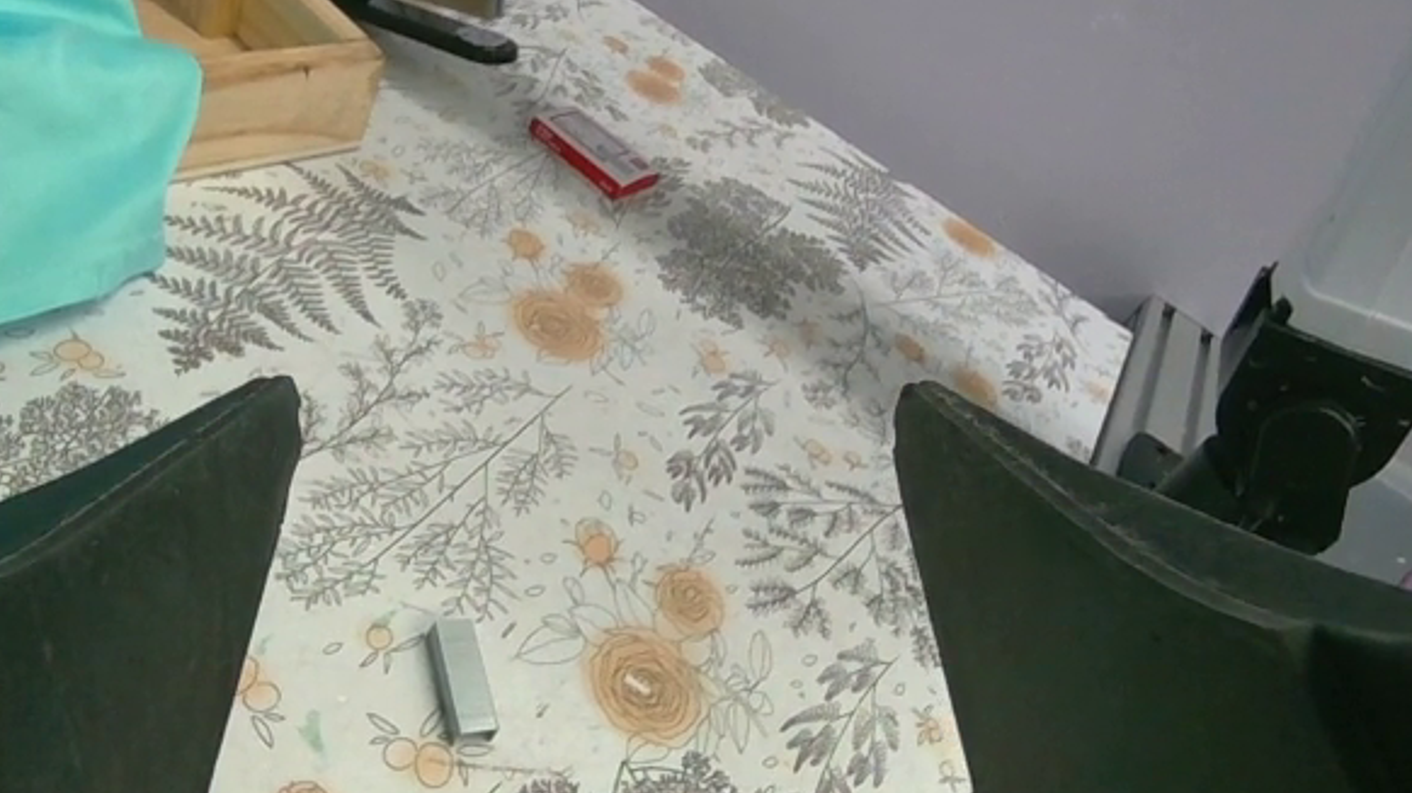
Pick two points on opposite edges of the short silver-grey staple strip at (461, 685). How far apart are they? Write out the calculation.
Physical size ≈ 3.8 cm
Edges: (446, 618), (475, 743)
Apparent size = √((475 - 446)² + (743 - 618)²) = 128 px
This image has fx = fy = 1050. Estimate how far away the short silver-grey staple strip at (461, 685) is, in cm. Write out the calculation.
Depth = focal length · physical size / apparent size = 1050 · 3.8 / 128 = 31.2 cm
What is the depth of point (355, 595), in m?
0.324
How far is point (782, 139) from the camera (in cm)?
71.9
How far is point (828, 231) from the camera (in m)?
0.640
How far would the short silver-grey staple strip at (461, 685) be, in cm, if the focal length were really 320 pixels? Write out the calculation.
Depth = focal length · physical size / apparent size = 320 · 3.8 / 128 = 9.5 cm
